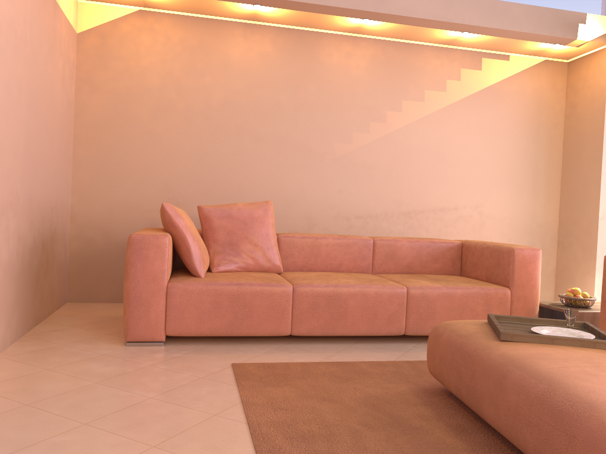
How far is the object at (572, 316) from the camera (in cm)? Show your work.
Edge pixels: (571, 308), (571, 328)
True span ≈ 9.0 cm
Span in the image = 328 - 308 = 20 px
Focal length ≈ 520 px
Depth = focal length * true span / span in the image = 520 * 9.0 / 20 = 234.0 cm
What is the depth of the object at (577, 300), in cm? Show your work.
Edge pixels: (558, 296), (596, 300)
True span ≈ 26.2 cm
Span in the image = sqrt((596 - 558)^2 + (300 - 296)^2) = 38 px
Depth = focal length * true span / span in the image = 520 * 26.2 / 38 = 358.5 cm
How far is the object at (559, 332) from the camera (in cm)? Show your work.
Edge pixels: (531, 329), (593, 334)
True span ≈ 26.1 cm
Span in the image = sqrt((593 - 531)^2 + (334 - 329)^2) = 62 px
Depth = focal length * true span / span in the image = 520 * 26.1 / 62 = 218.9 cm
